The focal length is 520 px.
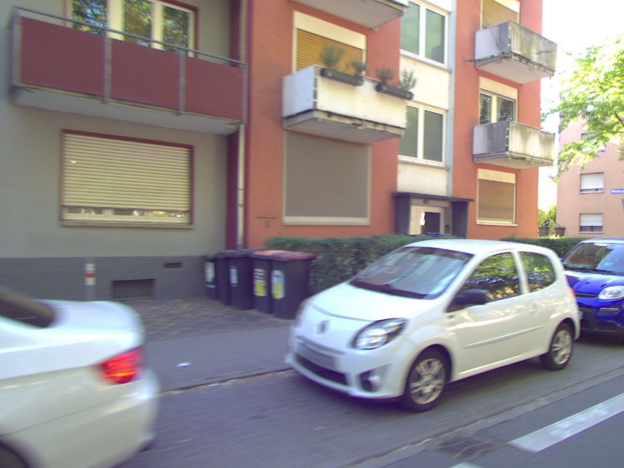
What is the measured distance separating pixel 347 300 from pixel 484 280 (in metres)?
1.83

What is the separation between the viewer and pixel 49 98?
29.0 ft

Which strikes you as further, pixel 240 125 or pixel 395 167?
pixel 395 167

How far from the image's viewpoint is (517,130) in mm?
14211

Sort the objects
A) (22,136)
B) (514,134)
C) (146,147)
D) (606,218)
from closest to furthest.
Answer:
1. (22,136)
2. (146,147)
3. (514,134)
4. (606,218)

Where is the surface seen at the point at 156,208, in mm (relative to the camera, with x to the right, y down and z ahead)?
(-3020, -481, 10528)

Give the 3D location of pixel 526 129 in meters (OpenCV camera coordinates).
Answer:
(6.25, -2.94, 14.48)

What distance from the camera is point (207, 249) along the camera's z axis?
1094 centimetres

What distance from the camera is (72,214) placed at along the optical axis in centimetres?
969

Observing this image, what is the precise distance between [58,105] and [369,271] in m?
6.61

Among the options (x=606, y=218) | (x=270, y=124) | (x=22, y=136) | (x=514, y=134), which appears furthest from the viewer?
(x=606, y=218)

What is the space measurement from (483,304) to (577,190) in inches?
1441

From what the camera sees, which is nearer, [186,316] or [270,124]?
[186,316]

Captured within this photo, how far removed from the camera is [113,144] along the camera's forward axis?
10030 mm

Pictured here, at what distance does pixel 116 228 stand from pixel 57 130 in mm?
1862

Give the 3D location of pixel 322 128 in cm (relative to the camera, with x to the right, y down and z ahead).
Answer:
(25, -227, 1155)

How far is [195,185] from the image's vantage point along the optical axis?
10765 millimetres

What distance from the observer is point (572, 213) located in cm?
3687

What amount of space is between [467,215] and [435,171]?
1.69 metres

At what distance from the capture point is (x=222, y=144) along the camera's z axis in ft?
36.3

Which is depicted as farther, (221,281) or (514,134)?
(514,134)

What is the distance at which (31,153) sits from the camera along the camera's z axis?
919 centimetres

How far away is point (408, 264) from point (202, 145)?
659 centimetres
